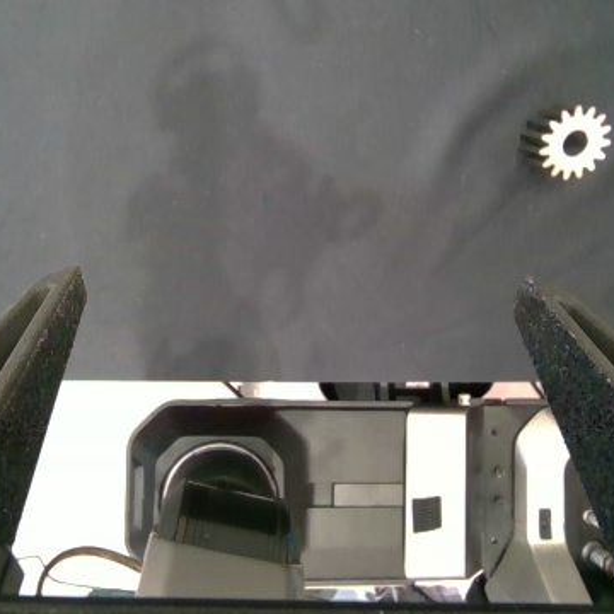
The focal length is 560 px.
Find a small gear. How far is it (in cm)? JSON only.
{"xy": [563, 139], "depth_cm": 33.0}
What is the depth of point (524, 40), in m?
0.32
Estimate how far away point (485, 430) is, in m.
0.49
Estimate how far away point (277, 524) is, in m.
0.30
